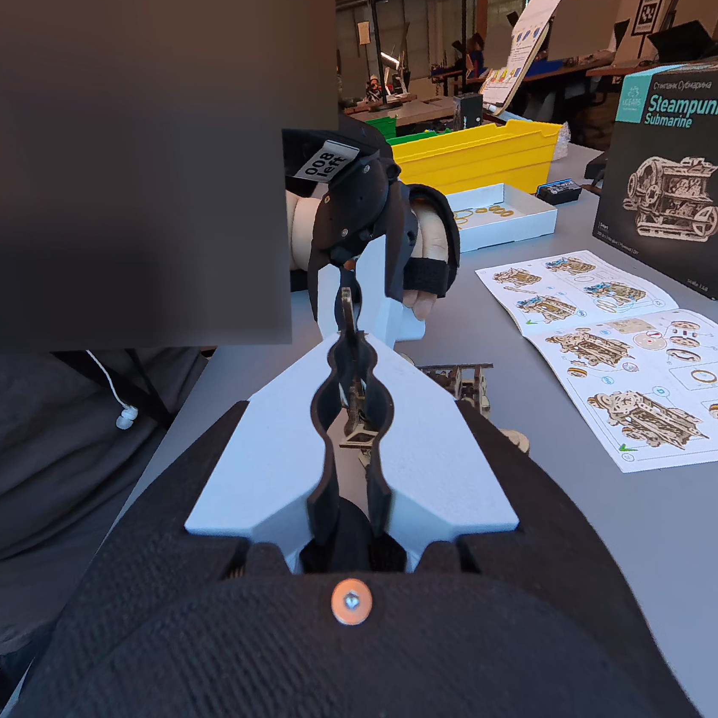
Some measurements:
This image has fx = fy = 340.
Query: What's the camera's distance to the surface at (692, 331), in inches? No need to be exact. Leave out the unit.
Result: 11
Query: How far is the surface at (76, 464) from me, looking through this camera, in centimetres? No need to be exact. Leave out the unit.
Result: 28
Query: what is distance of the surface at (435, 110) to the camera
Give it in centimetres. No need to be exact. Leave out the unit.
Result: 171
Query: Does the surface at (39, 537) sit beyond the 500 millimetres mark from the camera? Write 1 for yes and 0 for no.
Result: 0
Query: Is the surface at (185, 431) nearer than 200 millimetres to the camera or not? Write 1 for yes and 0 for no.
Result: 0
